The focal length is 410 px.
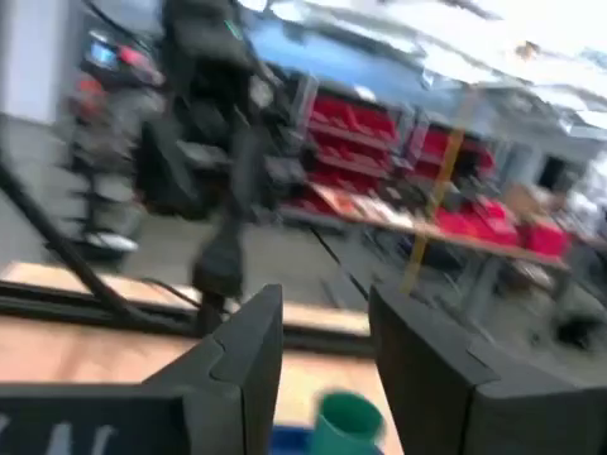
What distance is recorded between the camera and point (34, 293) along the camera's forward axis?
0.593m

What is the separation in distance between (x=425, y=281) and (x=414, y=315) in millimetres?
3549

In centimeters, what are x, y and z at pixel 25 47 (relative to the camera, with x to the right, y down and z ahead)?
(-244.2, -158.6, 344.4)

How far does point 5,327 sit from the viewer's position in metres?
0.528

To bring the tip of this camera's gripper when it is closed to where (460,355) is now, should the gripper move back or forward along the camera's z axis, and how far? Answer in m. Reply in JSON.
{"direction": "back", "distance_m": 0.043}

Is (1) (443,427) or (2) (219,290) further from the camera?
(2) (219,290)

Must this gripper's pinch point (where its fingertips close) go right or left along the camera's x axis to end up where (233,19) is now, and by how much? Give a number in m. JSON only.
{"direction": "left", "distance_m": 0.058}

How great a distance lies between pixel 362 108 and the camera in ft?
12.361

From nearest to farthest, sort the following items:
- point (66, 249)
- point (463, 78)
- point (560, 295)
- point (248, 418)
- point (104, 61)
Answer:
point (248, 418) < point (66, 249) < point (104, 61) < point (560, 295) < point (463, 78)

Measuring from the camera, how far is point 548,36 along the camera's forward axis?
12.769 feet

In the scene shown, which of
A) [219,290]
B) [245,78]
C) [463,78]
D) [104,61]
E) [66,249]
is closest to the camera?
[245,78]

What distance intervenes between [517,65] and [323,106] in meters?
1.998

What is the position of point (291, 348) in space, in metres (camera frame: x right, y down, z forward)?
(-0.021, 0.200, 0.673)

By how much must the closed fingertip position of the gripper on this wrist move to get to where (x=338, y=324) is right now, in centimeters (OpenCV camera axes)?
(6.0, 16.7, 67.7)

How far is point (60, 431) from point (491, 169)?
4566 mm

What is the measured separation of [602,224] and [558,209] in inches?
17.07

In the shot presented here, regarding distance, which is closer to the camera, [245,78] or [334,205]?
[245,78]

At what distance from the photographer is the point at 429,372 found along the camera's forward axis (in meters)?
0.071

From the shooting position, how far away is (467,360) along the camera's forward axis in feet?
0.215

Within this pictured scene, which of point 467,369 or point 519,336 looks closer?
point 467,369

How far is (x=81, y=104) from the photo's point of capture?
2032 millimetres

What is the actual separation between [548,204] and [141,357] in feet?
11.365

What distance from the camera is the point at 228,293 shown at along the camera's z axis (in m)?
0.637

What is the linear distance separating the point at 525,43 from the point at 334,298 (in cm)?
316.8

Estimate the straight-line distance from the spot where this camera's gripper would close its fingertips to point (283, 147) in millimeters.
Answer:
246

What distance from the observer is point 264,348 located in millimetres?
73

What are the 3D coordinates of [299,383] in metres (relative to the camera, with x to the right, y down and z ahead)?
(-0.007, 0.230, 0.597)
